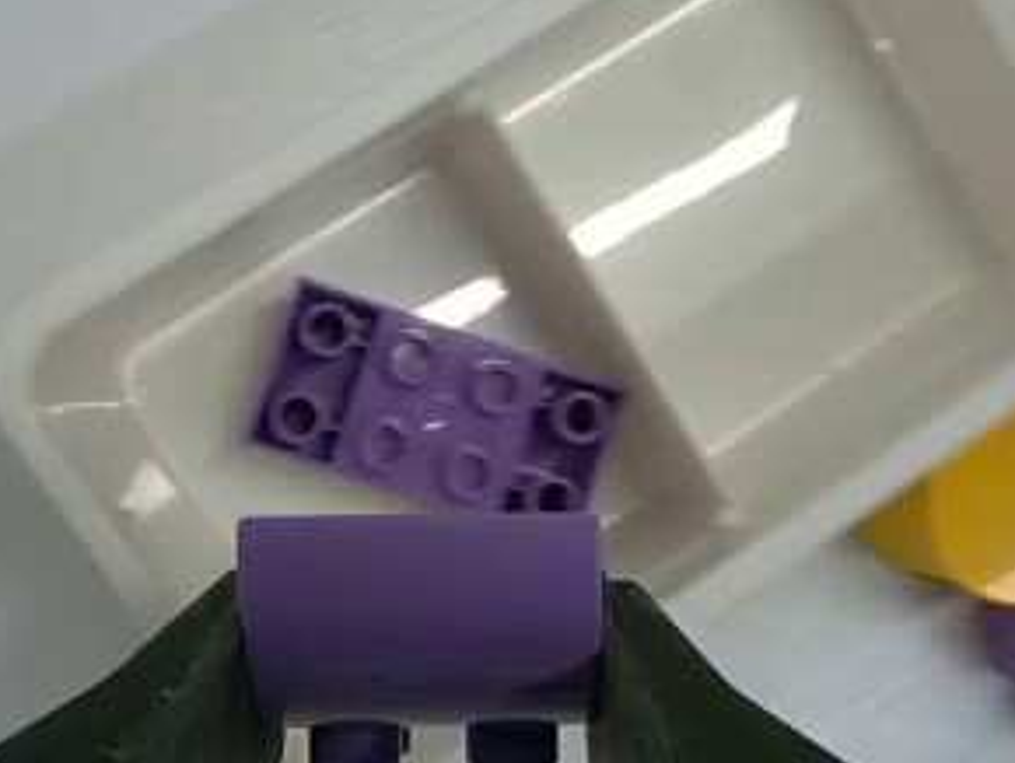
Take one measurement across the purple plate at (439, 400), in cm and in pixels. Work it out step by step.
True size ≈ 6.1 cm
Edges: (274, 362), (600, 470)
Apparent size = √((600 − 274)² + (470 − 362)²) = 343 px
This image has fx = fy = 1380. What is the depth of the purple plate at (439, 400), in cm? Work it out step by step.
Depth = focal length × true size / apparent size = 1380 × 6.1 / 343 = 24.5 cm
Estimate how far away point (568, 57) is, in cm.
26.4
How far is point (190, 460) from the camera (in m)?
0.256
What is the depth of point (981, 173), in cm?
27.4
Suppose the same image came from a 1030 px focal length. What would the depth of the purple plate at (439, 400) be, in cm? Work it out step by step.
Depth = focal length × true size / apparent size = 1030 × 6.1 / 343 = 18.3 cm
